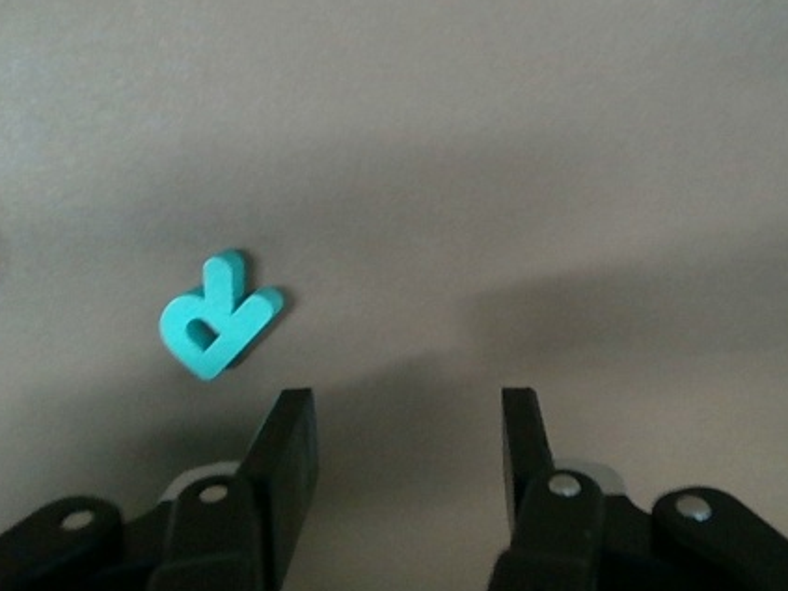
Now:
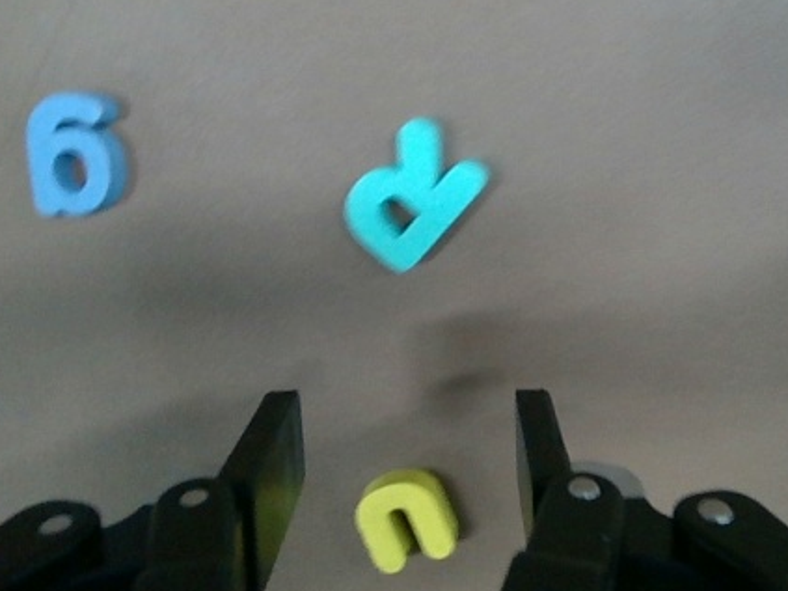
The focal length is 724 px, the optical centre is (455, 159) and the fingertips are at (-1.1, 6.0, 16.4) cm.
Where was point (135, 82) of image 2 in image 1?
out of view
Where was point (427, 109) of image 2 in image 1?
[235, 240]
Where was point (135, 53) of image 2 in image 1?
out of view
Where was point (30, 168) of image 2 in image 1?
out of view
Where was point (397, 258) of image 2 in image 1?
[203, 369]
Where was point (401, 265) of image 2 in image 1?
[207, 375]
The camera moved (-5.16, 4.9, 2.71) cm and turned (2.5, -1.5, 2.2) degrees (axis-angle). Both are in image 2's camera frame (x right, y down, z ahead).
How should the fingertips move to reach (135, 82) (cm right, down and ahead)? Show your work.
In image 1: out of view, so can't triangulate
Estimated depth ≈ 19.7 cm
Right of the camera = (x - centre x) · depth / focal length = (135 - 455) · 19.7 / 724 = -8.7 cm
Down from the camera = (y - centre y) · depth / focal length = (82 - 159) · 19.7 / 724 = -2.1 cm
From the fingertips = (right, down, depth) - fingertips = (-8.7, -2.1, 19.7) - (-1.1, 6.0, 16.4) = (-7.6, -8.1, 3.3) cm
Between the fingers? no
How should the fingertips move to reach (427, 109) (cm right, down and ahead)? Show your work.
In image 1: (235, 240)
Lens distortion: small
Corrected for the turn = (235, 240) rotated by (-2.5, 1.5, -2.2) degrees = (258, 279)
Parallax in y = 279 - 109 = 170 px
Pixels from centre = 279 - 159 = 120 px
Depth = (focal length · move down - pixels from centre · move ahead) / parallax = (724 · 4.9 - 120 · 2.71) / 170 = (3547.6 - 325.2) / 170 = 3222.4 / 170 = 19.0 cm
Right of the camera = (x - centre x) · depth / focal length = (427 - 455) · 19.0 / 724 = -0.7 cm
Down from the camera = (y - centre y) · depth / focal length = (109 - 159) · 19.0 / 724 = -1.3 cm
From the fingertips = (right, down, depth) - fingertips = (-0.7, -1.3, 19.0) - (-1.1, 6.0, 16.4) = (0.4, -7.3, 2.6) cm
Between the fingers? no
